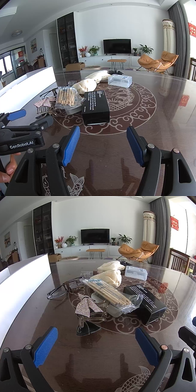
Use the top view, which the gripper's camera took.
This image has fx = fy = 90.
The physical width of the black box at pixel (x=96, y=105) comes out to 5.6 cm.
